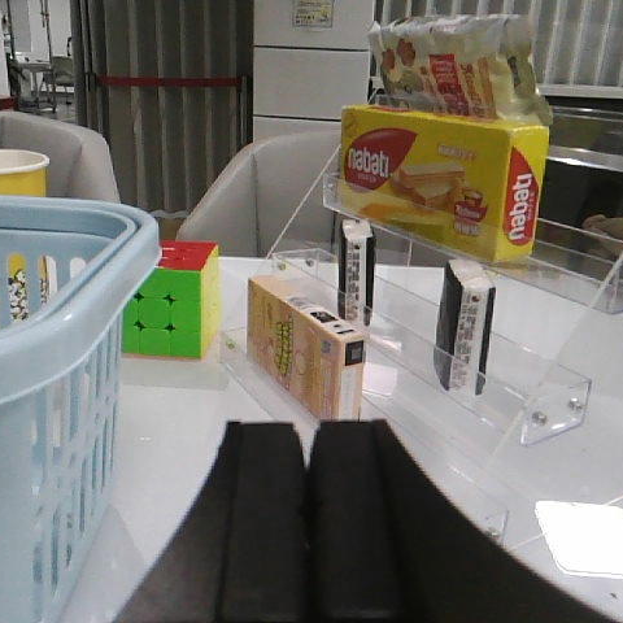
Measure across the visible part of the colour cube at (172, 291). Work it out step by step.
Physical size ≈ 11.6 cm
Opposite edges: (170, 355), (175, 241)
Size in the image = sqrt((175 - 170)^2 + (355 - 241)^2) = 114 px
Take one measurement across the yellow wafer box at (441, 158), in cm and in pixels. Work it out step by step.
Physical size ≈ 9.3 cm
Opposite edges: (433, 240), (446, 115)
Size in the image = sqrt((446 - 433)^2 + (240 - 115)^2) = 126 px
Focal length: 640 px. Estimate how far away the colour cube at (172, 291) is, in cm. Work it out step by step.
Distance from the camera = focal length * physical size / size in the image = 640 * 11.6 / 114 = 65.1 cm
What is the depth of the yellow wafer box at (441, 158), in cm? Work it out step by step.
Distance from the camera = focal length * physical size / size in the image = 640 * 9.3 / 126 = 47.2 cm
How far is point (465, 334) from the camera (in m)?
0.404
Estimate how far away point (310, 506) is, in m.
0.094
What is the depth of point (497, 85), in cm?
47.6
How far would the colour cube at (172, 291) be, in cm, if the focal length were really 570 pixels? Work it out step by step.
Distance from the camera = focal length * physical size / size in the image = 570 * 11.6 / 114 = 58.0 cm
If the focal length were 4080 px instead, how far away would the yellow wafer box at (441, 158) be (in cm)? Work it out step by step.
Distance from the camera = focal length * physical size / size in the image = 4080 * 9.3 / 126 = 301.1 cm
